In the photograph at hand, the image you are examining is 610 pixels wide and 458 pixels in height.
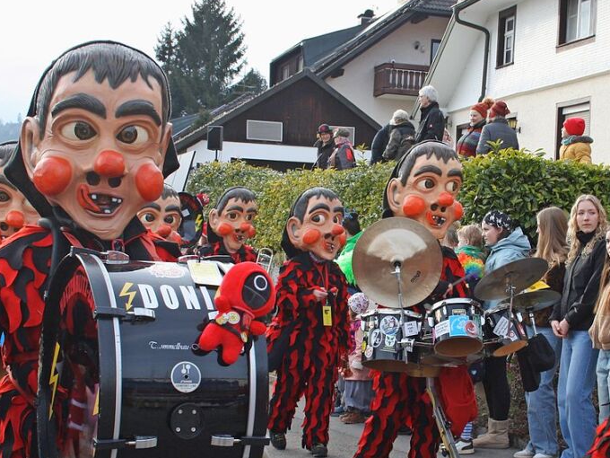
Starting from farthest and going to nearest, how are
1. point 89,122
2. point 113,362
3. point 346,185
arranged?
point 346,185 → point 89,122 → point 113,362

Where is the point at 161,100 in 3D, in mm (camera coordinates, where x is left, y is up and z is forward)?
(521, 466, 3755)

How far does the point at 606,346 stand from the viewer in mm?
6987

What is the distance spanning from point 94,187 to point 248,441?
1156mm

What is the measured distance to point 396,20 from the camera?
3570 centimetres

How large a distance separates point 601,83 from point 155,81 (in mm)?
16397

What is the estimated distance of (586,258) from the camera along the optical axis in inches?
293

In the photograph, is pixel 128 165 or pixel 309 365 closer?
pixel 128 165

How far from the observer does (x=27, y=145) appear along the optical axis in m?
3.79

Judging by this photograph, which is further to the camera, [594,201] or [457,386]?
[594,201]

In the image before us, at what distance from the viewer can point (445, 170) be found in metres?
6.49

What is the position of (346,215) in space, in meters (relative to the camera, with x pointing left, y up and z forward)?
(-0.49, 0.16, 11.86)

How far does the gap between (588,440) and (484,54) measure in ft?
55.2

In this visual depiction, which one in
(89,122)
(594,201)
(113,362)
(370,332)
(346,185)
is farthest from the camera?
(346,185)

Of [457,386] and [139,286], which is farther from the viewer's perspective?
[457,386]

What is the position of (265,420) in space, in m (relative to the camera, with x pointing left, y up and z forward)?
(0.12, -0.57, 3.04)

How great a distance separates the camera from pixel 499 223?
26.7ft

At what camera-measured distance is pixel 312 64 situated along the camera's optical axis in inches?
1724

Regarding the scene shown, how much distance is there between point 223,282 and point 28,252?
104 cm

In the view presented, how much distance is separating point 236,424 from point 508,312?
3.04 m

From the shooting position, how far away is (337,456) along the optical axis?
8.11m

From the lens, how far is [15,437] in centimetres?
353

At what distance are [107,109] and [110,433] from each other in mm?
1250
